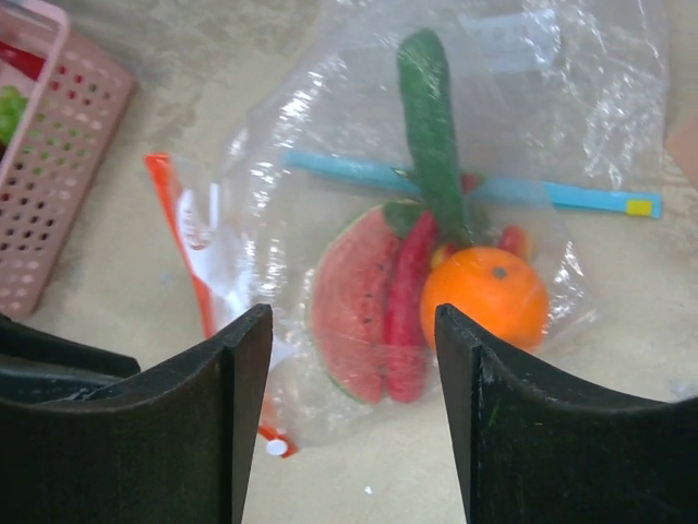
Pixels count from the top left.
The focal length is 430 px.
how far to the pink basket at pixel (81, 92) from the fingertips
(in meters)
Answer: The distance from the fingertips to the pink basket at pixel (81, 92) is 0.371 m.
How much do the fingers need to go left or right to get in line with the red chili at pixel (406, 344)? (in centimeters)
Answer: The lateral shift required before the jaws line up with the red chili at pixel (406, 344) is 3.5 cm to the right.
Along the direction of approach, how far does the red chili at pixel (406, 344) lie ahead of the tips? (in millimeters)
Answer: Along the gripper's pointing direction, the red chili at pixel (406, 344) lies ahead of the fingertips by 61 mm.
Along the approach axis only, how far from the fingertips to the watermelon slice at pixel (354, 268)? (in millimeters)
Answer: Ignoring sideways offset, the watermelon slice at pixel (354, 268) is ahead of the fingertips along the approach axis by 115 mm.
